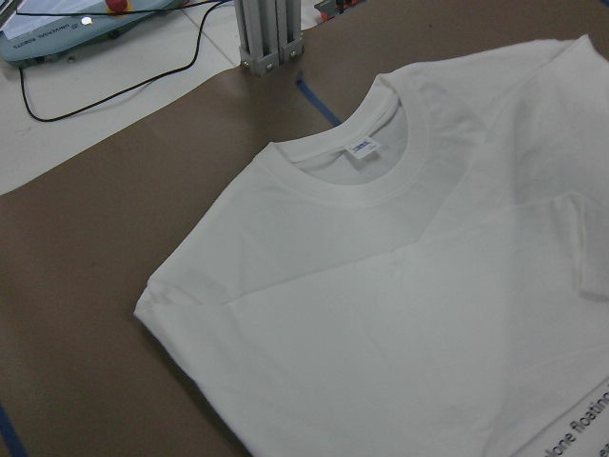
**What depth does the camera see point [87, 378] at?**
35.3 cm

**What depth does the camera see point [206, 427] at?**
33.8 cm

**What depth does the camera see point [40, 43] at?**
61.0 cm

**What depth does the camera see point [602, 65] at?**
48.1 cm

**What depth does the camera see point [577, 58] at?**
48.8 cm

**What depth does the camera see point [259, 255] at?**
39.8 cm

